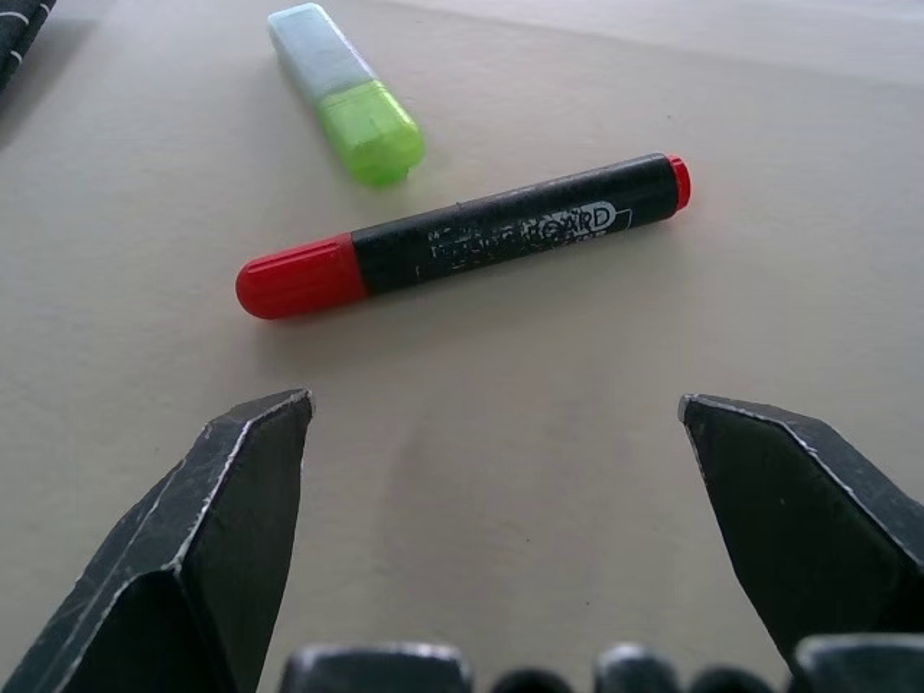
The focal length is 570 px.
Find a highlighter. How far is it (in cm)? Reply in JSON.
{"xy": [347, 91], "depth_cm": 18.3}
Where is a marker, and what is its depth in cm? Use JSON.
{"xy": [458, 236], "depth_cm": 15.2}
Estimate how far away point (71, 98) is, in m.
0.208
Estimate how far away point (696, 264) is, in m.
0.161
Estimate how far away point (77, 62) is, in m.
0.221
